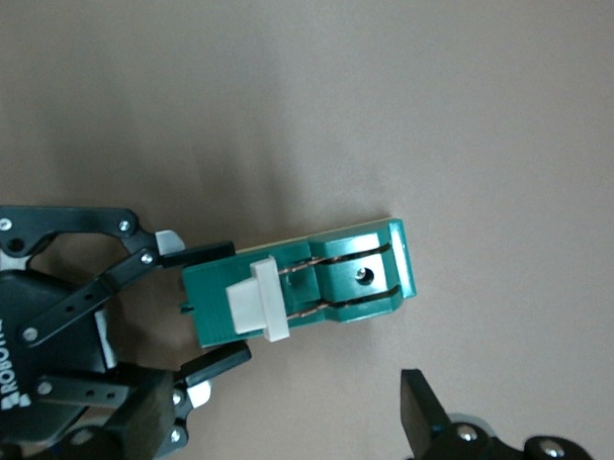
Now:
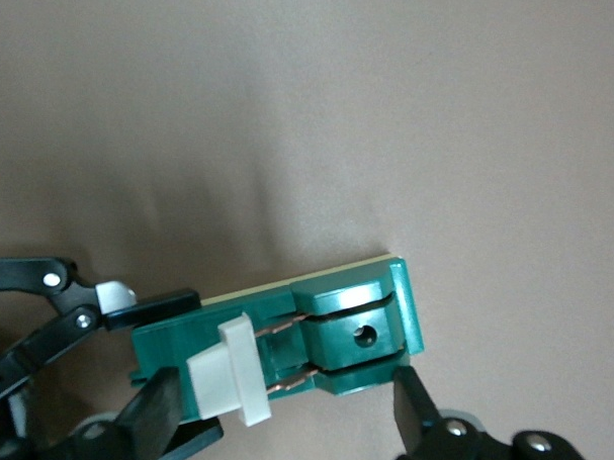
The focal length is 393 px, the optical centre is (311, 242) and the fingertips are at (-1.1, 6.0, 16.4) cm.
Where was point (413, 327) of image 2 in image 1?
[407, 276]
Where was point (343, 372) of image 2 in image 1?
[347, 304]
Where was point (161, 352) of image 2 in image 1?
[204, 286]
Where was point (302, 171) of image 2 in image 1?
[319, 146]
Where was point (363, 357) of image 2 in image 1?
[363, 293]
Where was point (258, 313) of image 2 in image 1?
[281, 258]
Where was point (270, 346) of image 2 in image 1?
[290, 283]
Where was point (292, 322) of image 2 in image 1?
[308, 264]
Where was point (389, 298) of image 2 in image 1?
[386, 247]
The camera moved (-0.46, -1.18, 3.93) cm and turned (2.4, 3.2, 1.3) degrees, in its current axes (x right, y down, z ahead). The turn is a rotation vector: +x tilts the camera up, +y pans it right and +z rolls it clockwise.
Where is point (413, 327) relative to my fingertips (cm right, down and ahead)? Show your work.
In image 1: (407, 276)
Lens distortion: small
With the camera's turn undone = (407, 276) rotated by (-2.4, -3.2, -1.3) degrees = (385, 290)
Disparity in y = 290 - 327 = -37 px
Pixels from centre = 290 - 242 = 48 px
Depth = (focal length × move down - pixels from centre × move ahead) / disparity = (393 × (-1.18) - 48 × 3.93) / (-37) = (-463.74 - 188.64) / (-37) = -652.38 / (-37) = 17.6 cm
Right of the camera = (x - centre x) × depth / focal length = (413 - 311) × 17.6 / 393 = 4.6 cm
Down from the camera = (y - centre y) × depth / focal length = (327 - 242) × 17.6 / 393 = 3.8 cm
Offset = (right, down, depth) - fingertips = (4.6, 3.8, 17.6) - (-1.1, 6.0, 16.4) = (5.7, -2.2, 1.2) cm
If I closed now, would that point be between the fingertips? no
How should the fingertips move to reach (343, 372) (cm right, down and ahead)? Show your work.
In image 1: (347, 304)
Lens distortion: small
With the camera's turn undone = (347, 304) rotated by (-2.4, -3.2, -1.3) degrees = (327, 320)
Disparity in y = 320 - 372 = -52 px
Pixels from centre = 320 - 242 = 78 px
Depth = (focal length × move down - pixels from centre × move ahead) / disparity = (393 × (-1.18) - 78 × 3.93) / (-52) = (-463.74 - 306.54) / (-52) = -770.28 / (-52) = 14.8 cm
Right of the camera = (x - centre x) × depth / focal length = (343 - 311) × 14.8 / 393 = 1.2 cm
Down from the camera = (y - centre y) × depth / focal length = (372 - 242) × 14.8 / 393 = 4.9 cm
Offset = (right, down, depth) - fingertips = (1.2, 4.9, 14.8) - (-1.1, 6.0, 16.4) = (2.3, -1.1, -1.6) cm
If I closed now, would that point be between the fingertips? maybe
